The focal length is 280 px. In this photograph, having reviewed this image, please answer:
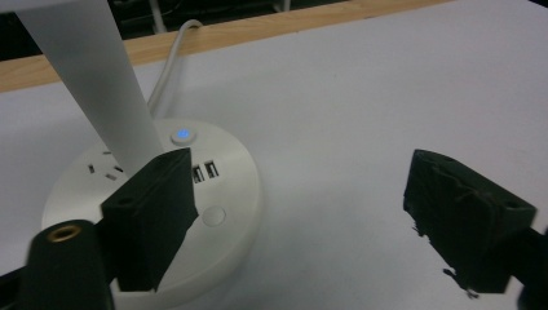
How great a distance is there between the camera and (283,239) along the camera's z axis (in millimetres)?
173

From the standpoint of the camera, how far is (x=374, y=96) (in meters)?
0.269

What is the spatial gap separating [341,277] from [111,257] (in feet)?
0.422

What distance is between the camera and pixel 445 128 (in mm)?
245

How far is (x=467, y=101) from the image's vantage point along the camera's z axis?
271 mm

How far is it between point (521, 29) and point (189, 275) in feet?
1.656

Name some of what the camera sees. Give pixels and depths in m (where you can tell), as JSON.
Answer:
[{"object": "white cable", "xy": [169, 57]}, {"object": "glowing blue button", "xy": [182, 134], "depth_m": 0.181}]

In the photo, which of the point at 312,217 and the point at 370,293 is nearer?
the point at 370,293

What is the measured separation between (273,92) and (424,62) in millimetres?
181

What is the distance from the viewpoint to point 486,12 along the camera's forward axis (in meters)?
0.409

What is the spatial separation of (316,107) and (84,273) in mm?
225

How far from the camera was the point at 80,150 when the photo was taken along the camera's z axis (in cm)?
20.9

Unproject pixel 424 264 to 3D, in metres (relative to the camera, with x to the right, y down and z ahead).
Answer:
(0.090, 0.065, 0.167)

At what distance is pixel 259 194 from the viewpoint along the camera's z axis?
0.525ft

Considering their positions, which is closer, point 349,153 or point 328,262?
point 328,262

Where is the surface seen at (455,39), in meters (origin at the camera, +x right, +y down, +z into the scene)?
(0.230, -0.147, 0.353)

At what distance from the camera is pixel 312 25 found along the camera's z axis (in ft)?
1.210

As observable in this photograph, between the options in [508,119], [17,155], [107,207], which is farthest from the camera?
[508,119]
